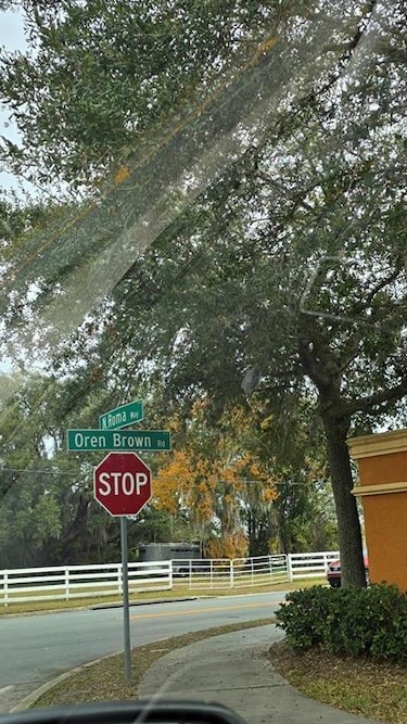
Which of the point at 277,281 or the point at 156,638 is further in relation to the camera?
the point at 156,638

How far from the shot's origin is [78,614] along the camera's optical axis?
65.4 ft

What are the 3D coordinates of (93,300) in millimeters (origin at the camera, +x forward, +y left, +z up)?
(8389, 1022, 577)

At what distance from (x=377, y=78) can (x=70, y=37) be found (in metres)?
2.60

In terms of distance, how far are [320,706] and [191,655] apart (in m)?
4.20

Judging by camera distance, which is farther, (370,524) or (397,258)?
(370,524)

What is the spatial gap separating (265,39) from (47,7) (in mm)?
1961

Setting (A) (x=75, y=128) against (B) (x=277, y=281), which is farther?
(B) (x=277, y=281)

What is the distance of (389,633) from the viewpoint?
30.6 feet

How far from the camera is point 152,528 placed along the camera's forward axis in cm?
3340

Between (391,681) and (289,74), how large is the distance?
5745mm

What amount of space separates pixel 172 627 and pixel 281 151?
10.8m

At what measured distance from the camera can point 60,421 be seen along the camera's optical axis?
11372mm

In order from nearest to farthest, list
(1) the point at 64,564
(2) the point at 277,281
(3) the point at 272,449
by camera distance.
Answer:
(2) the point at 277,281
(3) the point at 272,449
(1) the point at 64,564

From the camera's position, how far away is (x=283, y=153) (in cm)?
836

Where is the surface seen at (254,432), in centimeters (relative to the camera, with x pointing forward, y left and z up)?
(1382, -79, -109)

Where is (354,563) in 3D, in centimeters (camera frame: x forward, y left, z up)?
(1246, -212, -283)

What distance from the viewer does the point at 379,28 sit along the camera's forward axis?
23.4 feet

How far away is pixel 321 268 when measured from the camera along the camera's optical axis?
355 inches

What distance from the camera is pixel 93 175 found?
7679 mm

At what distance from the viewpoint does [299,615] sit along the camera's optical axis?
1063 centimetres

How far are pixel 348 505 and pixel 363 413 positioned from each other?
1.34m

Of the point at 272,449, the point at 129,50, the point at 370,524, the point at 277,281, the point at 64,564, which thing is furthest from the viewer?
the point at 64,564
